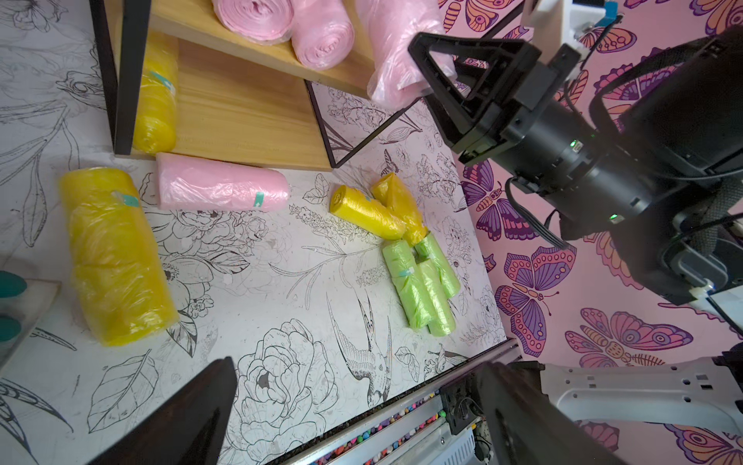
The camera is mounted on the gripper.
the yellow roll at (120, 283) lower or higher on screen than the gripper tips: Higher
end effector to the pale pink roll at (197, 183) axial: 20.2 cm
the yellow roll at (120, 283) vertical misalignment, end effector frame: Down by 4.1 cm
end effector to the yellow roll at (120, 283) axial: 10.2 cm
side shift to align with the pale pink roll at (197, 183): Left by 16.9 cm
